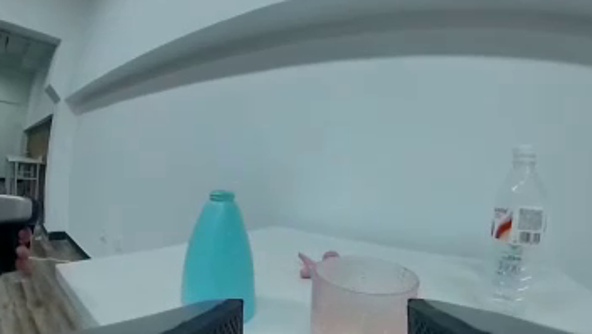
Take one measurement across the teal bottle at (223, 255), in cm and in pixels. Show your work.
Physical size ≈ 6.6 cm
Edge pixels: (186, 255), (250, 255)
Size in pixels = 250 − 186 = 64 px
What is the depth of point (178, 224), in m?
1.138
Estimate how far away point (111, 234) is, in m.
1.509
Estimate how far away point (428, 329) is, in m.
0.077
